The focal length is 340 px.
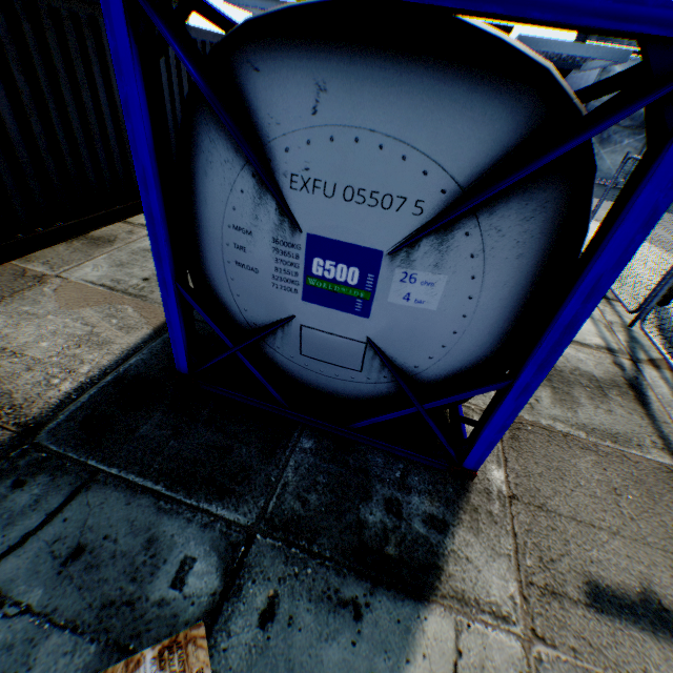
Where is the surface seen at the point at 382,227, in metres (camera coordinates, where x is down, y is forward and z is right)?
(-0.64, 1.97, 0.27)

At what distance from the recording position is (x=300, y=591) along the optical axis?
85.2 inches

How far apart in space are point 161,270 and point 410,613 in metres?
2.99

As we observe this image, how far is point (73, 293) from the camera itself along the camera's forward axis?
4.29 metres

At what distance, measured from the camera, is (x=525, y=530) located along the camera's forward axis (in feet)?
8.80

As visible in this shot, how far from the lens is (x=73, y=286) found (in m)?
4.41

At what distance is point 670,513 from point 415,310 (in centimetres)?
309

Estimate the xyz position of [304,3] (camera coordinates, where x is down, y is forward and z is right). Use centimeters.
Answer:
(-173, 175, -17)

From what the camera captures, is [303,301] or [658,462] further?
[658,462]

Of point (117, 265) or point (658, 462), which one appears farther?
point (117, 265)

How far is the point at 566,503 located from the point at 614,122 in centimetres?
290

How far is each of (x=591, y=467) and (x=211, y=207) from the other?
4085 millimetres

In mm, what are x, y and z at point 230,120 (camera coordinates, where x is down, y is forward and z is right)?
(-1222, 1902, -597)

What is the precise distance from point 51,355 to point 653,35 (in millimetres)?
4833

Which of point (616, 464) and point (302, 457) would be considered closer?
point (302, 457)

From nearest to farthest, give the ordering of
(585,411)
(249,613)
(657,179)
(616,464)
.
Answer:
(657,179) → (249,613) → (616,464) → (585,411)

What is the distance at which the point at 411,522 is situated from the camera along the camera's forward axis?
8.56ft

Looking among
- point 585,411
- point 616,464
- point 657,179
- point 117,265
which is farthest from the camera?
point 117,265

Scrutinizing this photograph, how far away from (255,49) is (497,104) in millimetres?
1320

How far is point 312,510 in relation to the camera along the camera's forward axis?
258 cm

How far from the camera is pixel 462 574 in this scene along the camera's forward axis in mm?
2369

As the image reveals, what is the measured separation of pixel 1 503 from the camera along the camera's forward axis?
2326 millimetres

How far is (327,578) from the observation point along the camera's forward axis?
7.35ft
